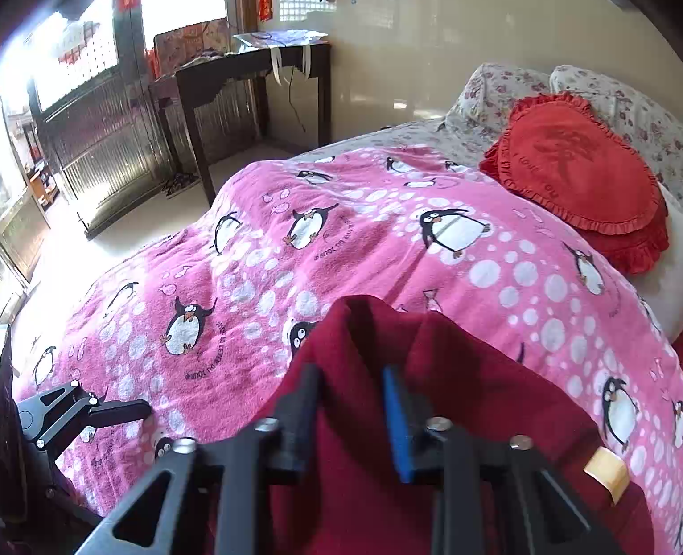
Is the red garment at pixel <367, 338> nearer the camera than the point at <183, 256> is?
yep
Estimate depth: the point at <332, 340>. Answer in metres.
0.12 metres
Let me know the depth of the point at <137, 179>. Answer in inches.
62 inches
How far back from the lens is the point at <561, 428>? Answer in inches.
4 inches
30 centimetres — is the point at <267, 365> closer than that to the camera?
yep
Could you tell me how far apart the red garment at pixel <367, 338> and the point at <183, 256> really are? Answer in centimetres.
24 centimetres
